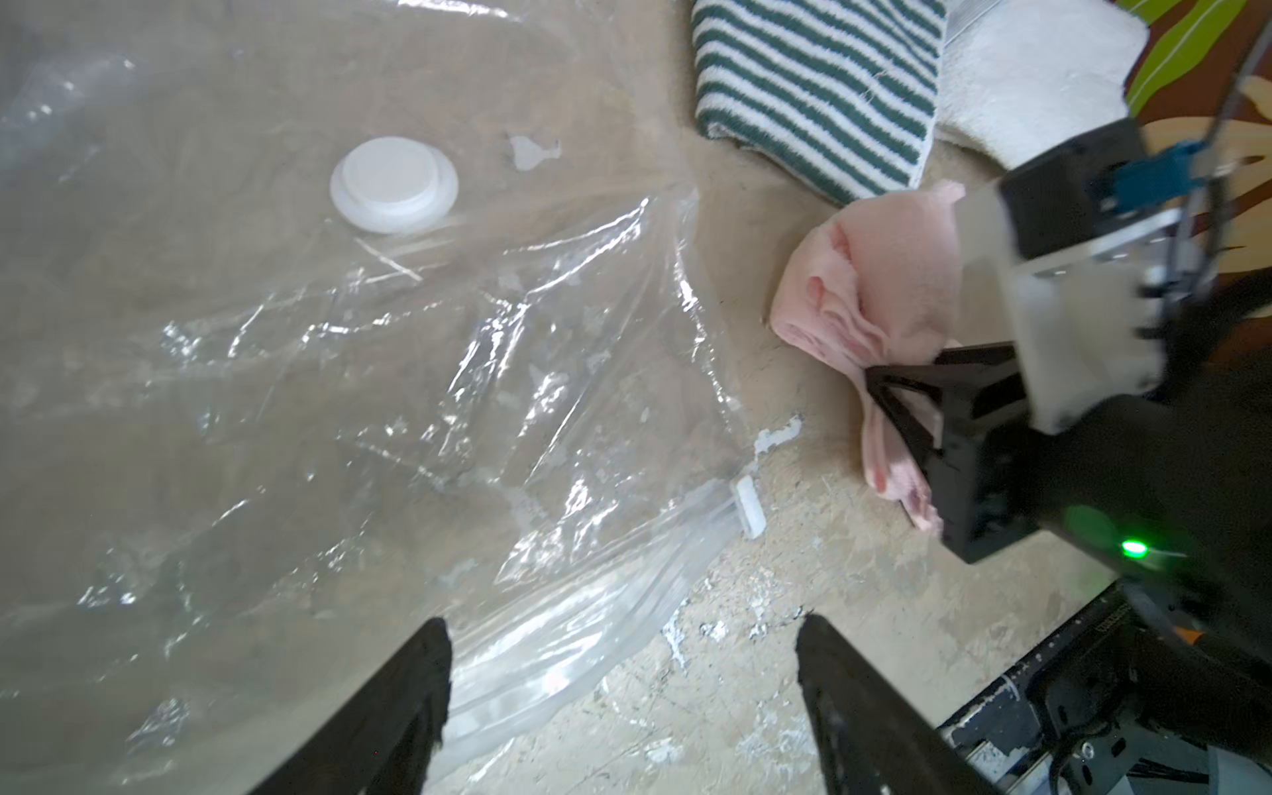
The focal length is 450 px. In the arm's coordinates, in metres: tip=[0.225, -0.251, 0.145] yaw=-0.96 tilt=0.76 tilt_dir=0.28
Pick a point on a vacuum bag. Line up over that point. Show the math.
Vacuum bag: at (346, 412)
Where the gripper would land: (552, 565)
Gap right in the picture ≈ -0.098 m
Gap up in the picture ≈ 0.066 m
Picture right, in the arm's axes = (cos(yaw), sin(yaw)) = (cos(-0.96), sin(-0.96)) = (0.574, -0.819)
Picture up, in the arm's axes = (-sin(yaw), cos(yaw)) = (0.819, 0.574)
Move = gap right × picture right + gap up × picture up = -0.098 × (0.574, -0.819) + 0.066 × (0.819, 0.574) = (-0.002, 0.118) m
Goal = tip + move = (0.225, -0.251) + (-0.002, 0.118) = (0.223, -0.133) m
Length of the move = √((-0.002)² + 0.118²) = 0.118 m
Already lined up (within 0.02 m)? 0.118 ≥ 0.02, so no
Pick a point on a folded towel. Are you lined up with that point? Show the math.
Folded towel: at (889, 276)
Where the gripper would land: (552, 565)
Gap right in the picture ≈ 0.167 m
Gap up in the picture ≈ 0.139 m
Picture right, in the arm's axes = (cos(yaw), sin(yaw)) = (cos(-0.96), sin(-0.96)) = (0.574, -0.819)
Picture up, in the arm's axes = (-sin(yaw), cos(yaw)) = (0.819, 0.574)
Move = gap right × picture right + gap up × picture up = 0.167 × (0.574, -0.819) + 0.139 × (0.819, 0.574) = (0.210, -0.057) m
Goal = tip + move = (0.225, -0.251) + (0.210, -0.057) = (0.435, -0.308) m
Length of the move = √(0.210² + (-0.057)²) = 0.218 m
Lined up (within 0.02 m)? 0.218 ≥ 0.02, so no
